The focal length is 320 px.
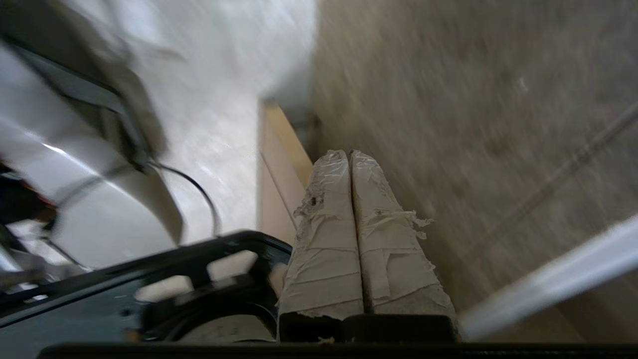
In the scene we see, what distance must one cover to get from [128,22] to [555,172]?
0.634 m

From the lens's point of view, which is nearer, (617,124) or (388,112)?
(617,124)

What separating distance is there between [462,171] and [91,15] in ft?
1.964

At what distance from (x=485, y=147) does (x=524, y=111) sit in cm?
6.5

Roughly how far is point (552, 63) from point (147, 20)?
22.74 inches

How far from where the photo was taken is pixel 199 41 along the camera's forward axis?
59.5cm

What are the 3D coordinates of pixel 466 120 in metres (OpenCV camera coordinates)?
(0.181, -0.077, 0.396)

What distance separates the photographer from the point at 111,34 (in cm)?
52.0

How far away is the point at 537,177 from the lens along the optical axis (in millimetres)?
332

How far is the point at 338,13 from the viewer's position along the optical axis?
1.987ft

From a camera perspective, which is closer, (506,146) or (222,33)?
(506,146)

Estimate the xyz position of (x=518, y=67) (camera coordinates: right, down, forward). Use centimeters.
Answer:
(19.9, -11.6, 31.9)

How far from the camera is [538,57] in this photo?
29.7 cm

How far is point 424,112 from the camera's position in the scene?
1.523 ft

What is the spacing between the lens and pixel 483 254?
43.0 centimetres

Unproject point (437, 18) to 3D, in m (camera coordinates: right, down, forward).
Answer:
(0.146, -0.205, 0.397)

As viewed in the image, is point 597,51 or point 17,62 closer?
point 597,51

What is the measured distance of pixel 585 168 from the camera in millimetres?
287

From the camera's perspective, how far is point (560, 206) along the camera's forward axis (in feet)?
1.040

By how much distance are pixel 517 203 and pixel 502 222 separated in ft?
0.120

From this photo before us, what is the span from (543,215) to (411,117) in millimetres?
230

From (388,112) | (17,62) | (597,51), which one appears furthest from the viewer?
(388,112)

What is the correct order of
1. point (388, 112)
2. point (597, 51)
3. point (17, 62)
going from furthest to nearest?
point (388, 112) > point (17, 62) > point (597, 51)
